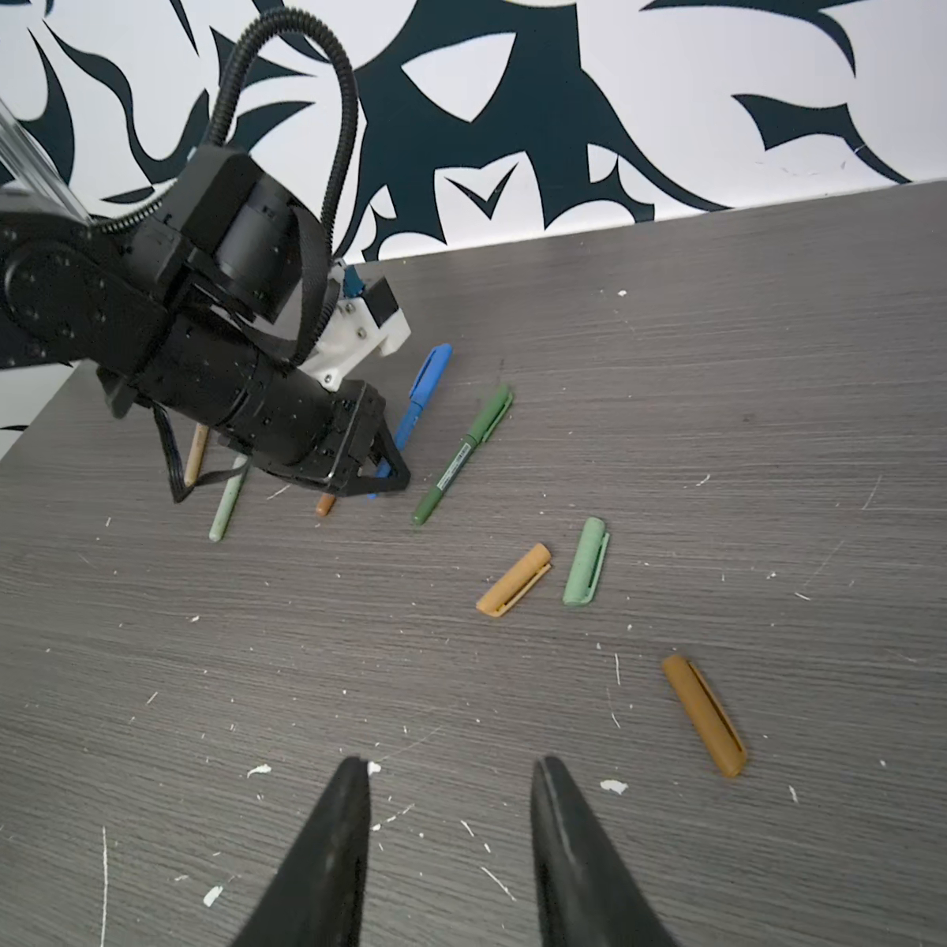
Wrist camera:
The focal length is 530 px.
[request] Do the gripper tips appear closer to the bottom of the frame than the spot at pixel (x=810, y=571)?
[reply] yes
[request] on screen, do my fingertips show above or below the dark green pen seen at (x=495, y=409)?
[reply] below
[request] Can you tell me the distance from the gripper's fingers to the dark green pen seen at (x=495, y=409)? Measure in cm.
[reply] 36.5 centimetres
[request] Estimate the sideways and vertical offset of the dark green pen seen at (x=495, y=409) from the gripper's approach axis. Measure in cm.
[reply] right by 4.0 centimetres, then down by 6.3 centimetres
